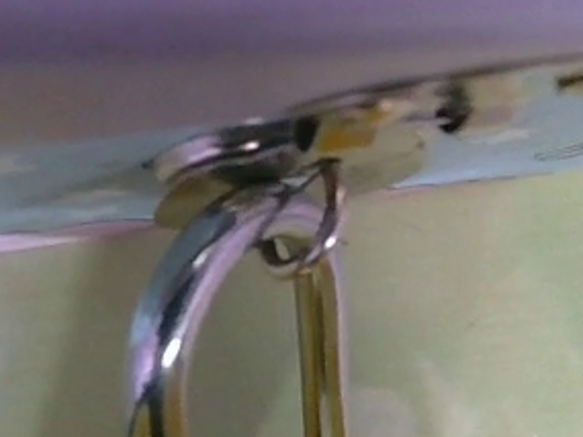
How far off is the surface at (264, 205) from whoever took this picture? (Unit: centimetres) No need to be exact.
6 cm
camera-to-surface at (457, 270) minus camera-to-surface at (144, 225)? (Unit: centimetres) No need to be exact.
2 cm
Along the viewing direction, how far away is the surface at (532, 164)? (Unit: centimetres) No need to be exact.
11 cm
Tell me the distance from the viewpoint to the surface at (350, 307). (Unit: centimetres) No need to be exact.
11 cm
